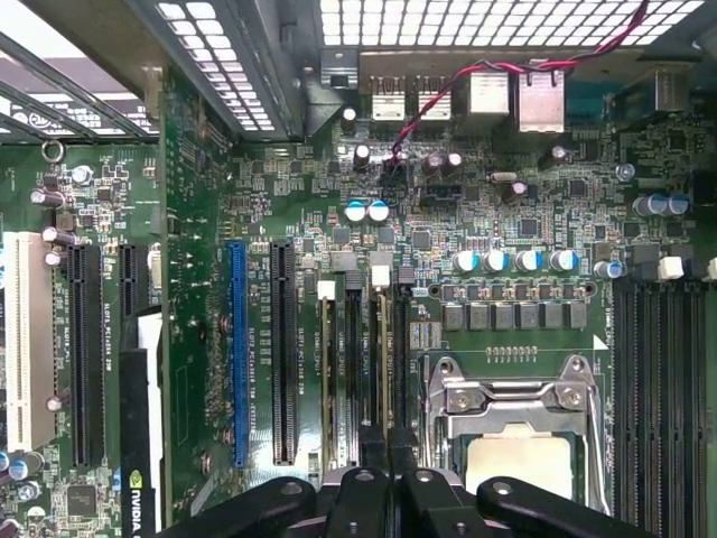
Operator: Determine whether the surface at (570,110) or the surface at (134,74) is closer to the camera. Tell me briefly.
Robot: That would be the surface at (134,74).
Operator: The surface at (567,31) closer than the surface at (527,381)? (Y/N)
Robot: Y
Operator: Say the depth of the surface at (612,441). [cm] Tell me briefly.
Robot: Approximately 18.9 centimeters.
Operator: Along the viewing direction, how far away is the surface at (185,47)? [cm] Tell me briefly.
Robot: Approximately 10.7 centimeters.
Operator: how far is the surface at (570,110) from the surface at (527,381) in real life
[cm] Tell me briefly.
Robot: Around 11.4 centimeters, point to point.
